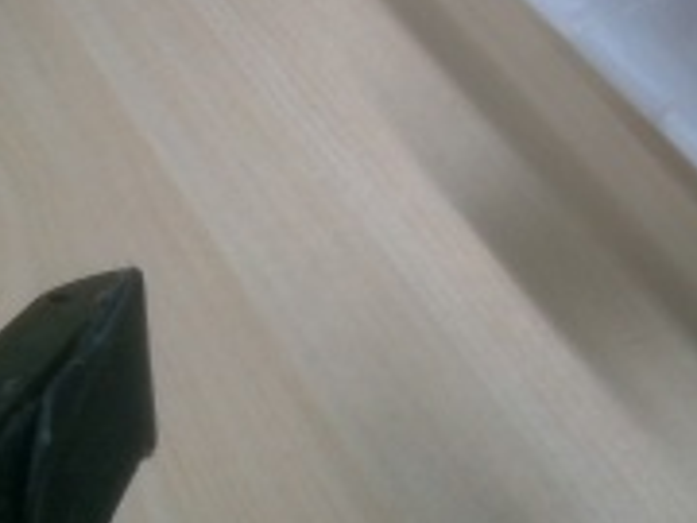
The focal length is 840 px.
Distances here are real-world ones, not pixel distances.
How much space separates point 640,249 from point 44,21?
157mm

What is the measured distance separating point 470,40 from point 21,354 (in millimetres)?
157

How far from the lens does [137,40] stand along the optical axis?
213mm

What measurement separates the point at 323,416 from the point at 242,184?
0.189 feet

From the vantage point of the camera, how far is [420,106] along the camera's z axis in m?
0.201

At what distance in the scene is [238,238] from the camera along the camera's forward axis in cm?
19.0

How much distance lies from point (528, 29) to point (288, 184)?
7.3 cm

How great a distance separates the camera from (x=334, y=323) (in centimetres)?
18.0

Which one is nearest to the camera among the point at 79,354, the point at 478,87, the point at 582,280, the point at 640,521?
the point at 79,354

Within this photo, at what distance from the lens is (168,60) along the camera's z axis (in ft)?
0.690

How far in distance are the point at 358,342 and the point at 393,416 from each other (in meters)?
0.017

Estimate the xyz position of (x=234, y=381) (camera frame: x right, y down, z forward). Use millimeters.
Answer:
(-24, 25, 176)

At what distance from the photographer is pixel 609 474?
165 millimetres

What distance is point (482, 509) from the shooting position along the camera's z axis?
16.3 centimetres

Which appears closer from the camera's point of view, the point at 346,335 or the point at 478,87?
the point at 346,335

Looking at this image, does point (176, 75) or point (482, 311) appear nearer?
point (482, 311)

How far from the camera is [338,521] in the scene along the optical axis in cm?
16.4

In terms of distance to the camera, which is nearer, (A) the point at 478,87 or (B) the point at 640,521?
(B) the point at 640,521

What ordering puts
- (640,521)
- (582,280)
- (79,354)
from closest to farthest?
(79,354) → (640,521) → (582,280)

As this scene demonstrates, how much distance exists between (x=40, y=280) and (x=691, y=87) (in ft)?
0.454

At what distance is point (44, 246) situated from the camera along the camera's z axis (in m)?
0.191

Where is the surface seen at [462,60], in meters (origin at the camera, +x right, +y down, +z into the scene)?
(0.028, -0.050, 0.206)

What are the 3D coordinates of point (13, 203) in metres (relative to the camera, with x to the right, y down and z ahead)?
(-0.077, -0.013, 0.196)
